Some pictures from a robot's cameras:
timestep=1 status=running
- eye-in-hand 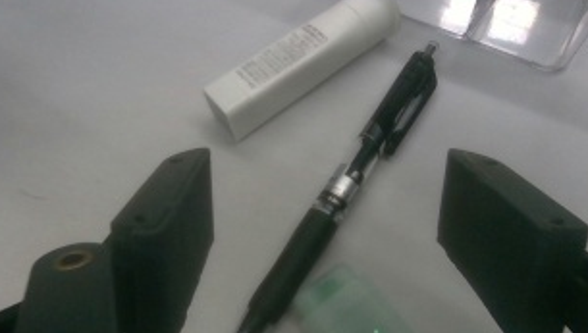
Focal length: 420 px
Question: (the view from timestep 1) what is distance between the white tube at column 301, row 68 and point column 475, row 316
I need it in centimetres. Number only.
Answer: 10.8

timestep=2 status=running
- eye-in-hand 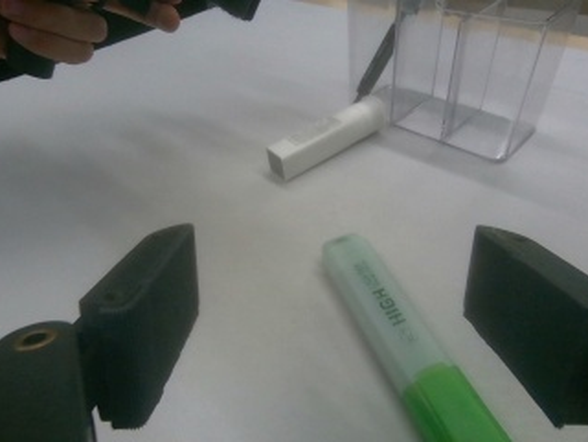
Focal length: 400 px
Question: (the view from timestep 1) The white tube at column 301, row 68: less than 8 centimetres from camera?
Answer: No.

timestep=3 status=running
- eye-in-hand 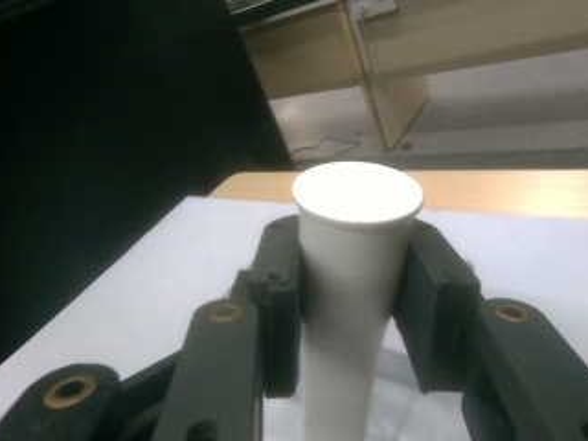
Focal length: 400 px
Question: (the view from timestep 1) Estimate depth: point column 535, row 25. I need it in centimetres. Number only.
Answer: 16.6

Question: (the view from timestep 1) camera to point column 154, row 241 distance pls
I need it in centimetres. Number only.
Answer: 6.5

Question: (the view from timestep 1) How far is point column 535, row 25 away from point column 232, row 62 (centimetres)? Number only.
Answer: 12.9

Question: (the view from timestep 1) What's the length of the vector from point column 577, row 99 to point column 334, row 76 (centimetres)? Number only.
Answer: 10.0

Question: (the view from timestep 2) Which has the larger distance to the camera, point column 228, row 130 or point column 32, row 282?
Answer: point column 228, row 130

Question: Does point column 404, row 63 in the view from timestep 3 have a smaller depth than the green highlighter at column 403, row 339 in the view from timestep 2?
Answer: No.

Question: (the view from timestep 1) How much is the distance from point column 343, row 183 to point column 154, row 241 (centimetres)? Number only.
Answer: 9.3

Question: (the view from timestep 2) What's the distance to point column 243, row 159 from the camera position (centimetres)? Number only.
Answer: 28.7

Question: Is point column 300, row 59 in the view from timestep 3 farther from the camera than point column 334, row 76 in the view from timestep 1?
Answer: Yes.

